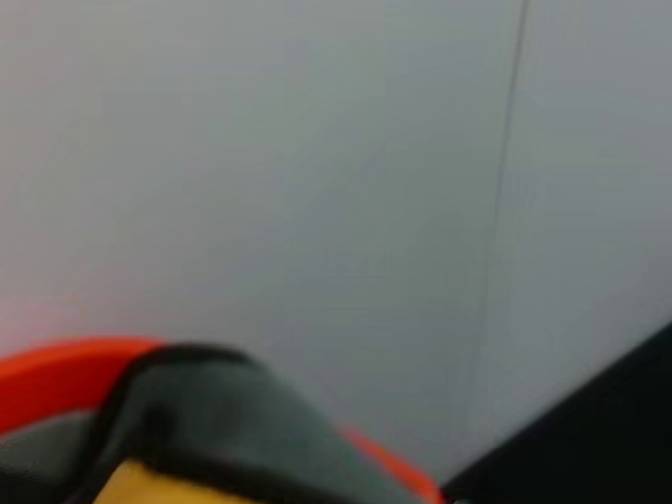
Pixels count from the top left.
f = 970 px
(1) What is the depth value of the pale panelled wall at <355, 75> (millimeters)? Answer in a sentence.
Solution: Its depth is about 366 millimetres.
